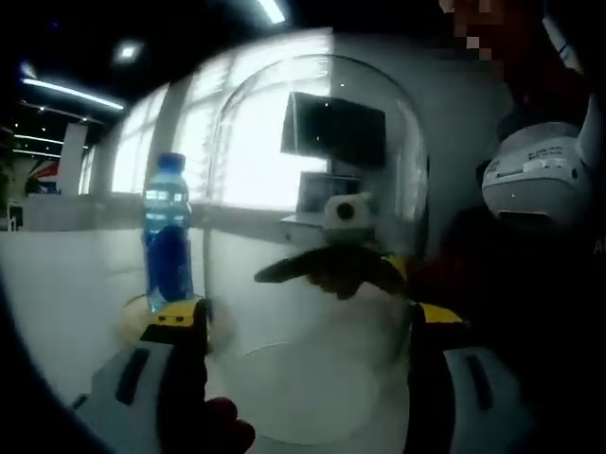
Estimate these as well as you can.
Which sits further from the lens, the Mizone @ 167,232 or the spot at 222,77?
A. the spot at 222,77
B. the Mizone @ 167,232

A. the spot at 222,77

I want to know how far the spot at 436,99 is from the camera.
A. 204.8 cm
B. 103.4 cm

B. 103.4 cm

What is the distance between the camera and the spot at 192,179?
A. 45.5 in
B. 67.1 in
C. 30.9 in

B. 67.1 in

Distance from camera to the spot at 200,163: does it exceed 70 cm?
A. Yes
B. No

A. Yes

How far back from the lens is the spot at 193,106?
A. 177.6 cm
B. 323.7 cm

A. 177.6 cm

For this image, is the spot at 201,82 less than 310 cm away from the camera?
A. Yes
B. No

A. Yes

